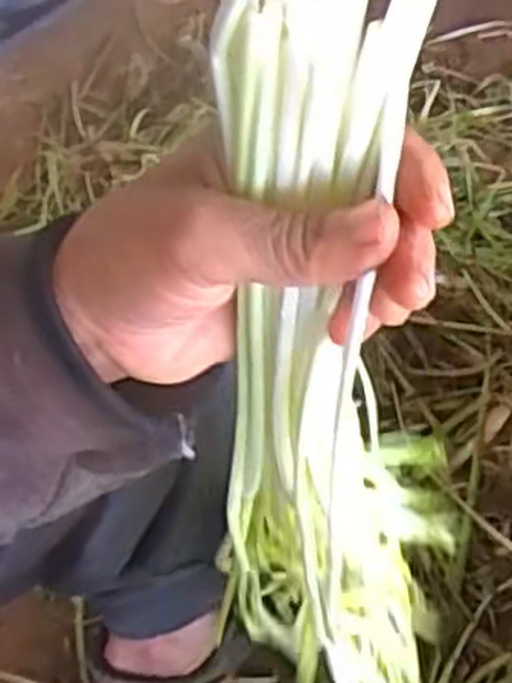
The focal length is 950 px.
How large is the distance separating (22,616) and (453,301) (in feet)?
1.53

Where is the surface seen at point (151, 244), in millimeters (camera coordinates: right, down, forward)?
(-28, -27, 254)

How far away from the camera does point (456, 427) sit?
2.780 ft

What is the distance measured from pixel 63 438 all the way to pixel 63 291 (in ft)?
0.21

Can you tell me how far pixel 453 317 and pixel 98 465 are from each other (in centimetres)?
60.7

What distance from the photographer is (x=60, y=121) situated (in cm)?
108.8

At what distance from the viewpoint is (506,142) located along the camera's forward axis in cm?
103.6

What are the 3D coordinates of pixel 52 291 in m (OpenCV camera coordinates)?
(-0.060, -0.015, 0.283)

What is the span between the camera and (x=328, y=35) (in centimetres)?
23.8

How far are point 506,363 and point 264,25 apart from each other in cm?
66.7

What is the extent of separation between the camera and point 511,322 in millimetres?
871

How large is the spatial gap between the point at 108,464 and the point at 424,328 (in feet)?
1.97

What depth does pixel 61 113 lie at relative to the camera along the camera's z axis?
108.8 cm

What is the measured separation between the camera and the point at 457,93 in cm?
106.1

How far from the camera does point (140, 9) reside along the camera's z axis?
1169mm

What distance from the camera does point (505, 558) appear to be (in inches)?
29.93

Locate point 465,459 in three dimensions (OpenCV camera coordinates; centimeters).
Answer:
(18.5, 10.1, 83.3)
